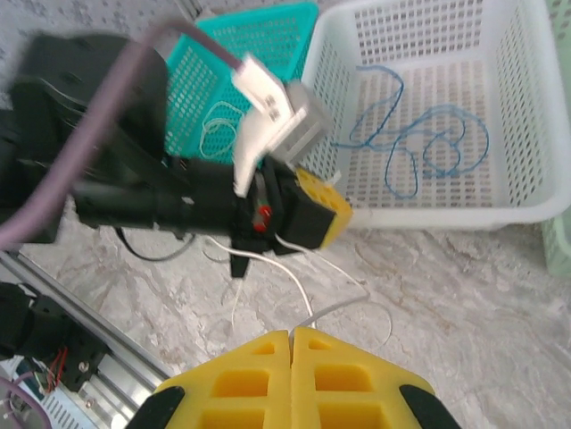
Between point (x=413, y=39) and point (x=139, y=60), which is further from where the shot was taken?
=> point (x=413, y=39)
Tell me how far into the scene point (x=285, y=308) sits, measured from the camera. In m, please.
=> 0.424
Can you tell me which is farther away, point (x=219, y=277) or point (x=59, y=81)?
=> point (x=219, y=277)
Give me the range from the camera to point (x=456, y=170). In m, please.
=> 0.419
What depth would a depth sensor at the camera report for point (x=235, y=218), in m?
=> 0.240
Work out how far point (x=235, y=218) is from point (x=219, y=277). In m, please.
=> 0.260
